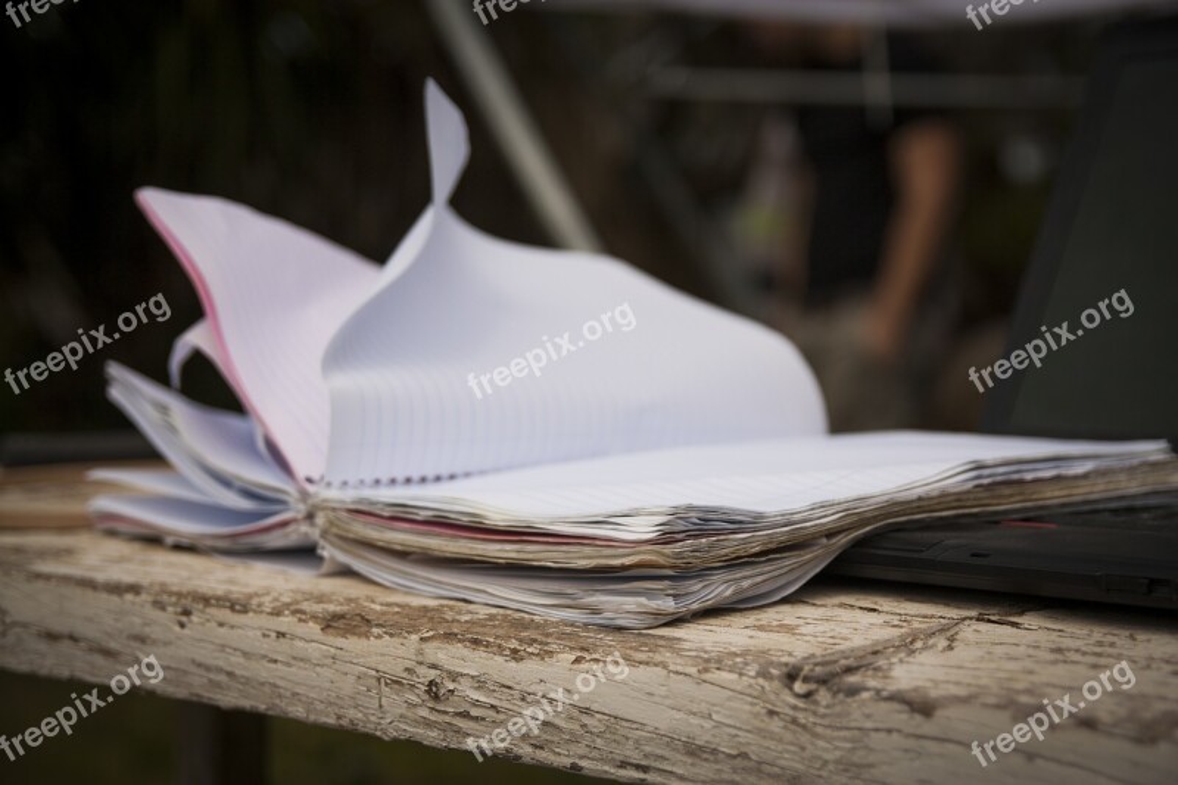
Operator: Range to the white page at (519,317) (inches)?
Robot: 21.6 in.
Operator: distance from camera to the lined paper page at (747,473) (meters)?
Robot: I'd estimate 0.483 m.
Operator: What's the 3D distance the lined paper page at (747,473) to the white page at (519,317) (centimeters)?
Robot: My estimate is 10.1 cm.
